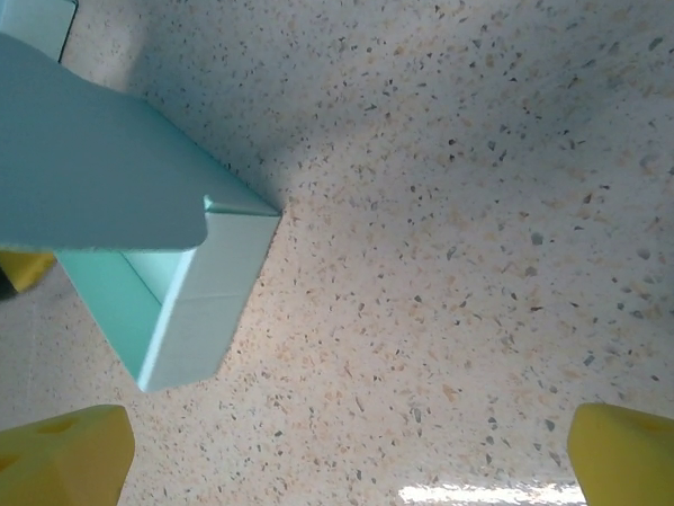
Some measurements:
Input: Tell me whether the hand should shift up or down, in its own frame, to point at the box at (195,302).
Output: down
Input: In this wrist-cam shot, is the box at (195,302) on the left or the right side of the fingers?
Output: left
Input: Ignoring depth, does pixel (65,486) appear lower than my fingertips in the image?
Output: yes
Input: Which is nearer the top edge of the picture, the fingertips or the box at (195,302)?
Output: the box at (195,302)
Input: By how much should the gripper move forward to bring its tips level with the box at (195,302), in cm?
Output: 10.0
